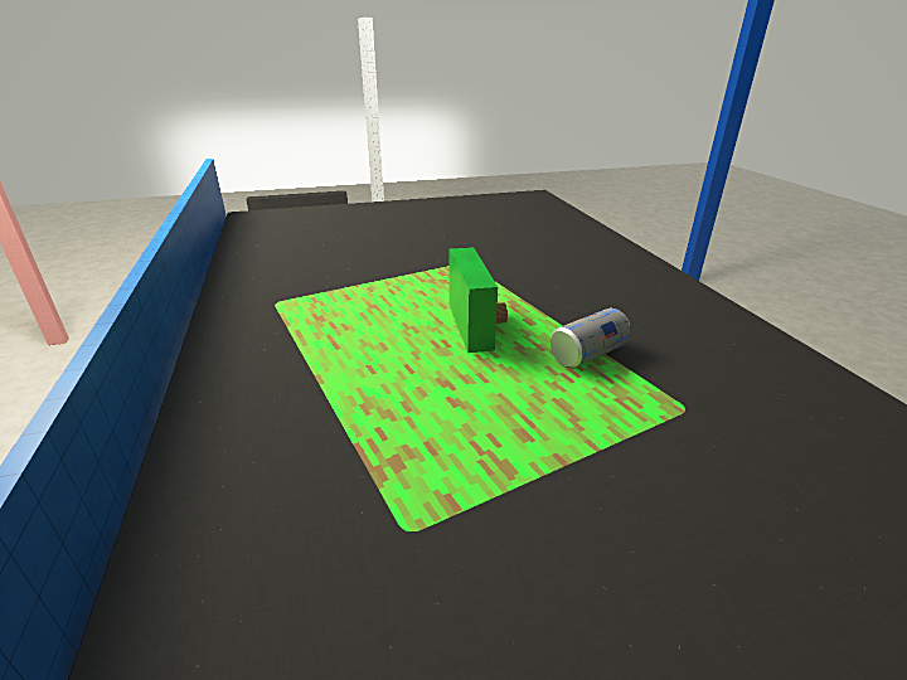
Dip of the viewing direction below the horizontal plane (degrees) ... 31 deg
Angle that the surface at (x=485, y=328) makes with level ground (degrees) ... 90 deg
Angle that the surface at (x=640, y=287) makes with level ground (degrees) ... 0 deg
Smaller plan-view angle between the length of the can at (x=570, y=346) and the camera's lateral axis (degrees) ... 35 deg
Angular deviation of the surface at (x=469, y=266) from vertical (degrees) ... 90 deg
